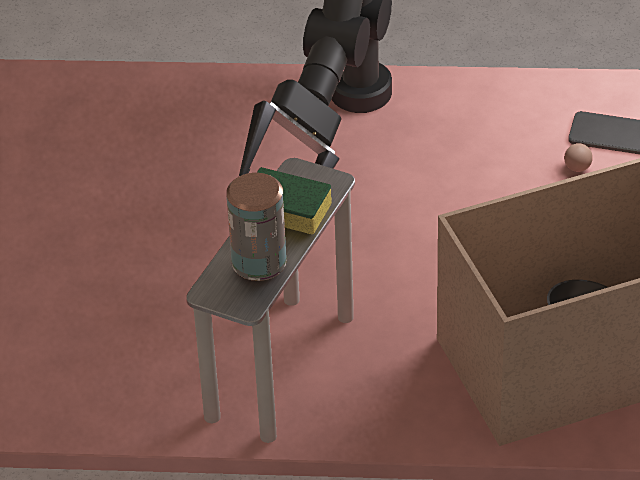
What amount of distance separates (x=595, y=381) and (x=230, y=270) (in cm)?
47.5

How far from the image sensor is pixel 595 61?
14.798ft

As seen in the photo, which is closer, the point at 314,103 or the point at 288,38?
the point at 314,103

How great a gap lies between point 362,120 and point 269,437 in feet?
2.058

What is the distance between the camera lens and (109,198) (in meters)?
3.113

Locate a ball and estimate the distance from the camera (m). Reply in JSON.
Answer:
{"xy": [578, 157], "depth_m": 3.097}

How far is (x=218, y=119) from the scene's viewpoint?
323.0cm

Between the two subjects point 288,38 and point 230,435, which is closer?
point 230,435

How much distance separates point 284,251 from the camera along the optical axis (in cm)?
265.0

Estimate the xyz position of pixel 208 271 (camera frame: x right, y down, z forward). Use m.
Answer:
(-0.134, 0.038, 2.670)

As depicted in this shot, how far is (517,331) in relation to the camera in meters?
2.629

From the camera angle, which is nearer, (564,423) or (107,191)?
(564,423)

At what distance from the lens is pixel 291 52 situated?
456.0 centimetres

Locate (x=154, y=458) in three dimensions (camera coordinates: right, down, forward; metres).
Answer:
(-0.206, 0.272, 2.766)

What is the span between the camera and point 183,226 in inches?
120.77

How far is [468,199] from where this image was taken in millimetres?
3091

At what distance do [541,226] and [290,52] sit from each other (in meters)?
1.811

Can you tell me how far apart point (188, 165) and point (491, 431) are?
2.143 feet
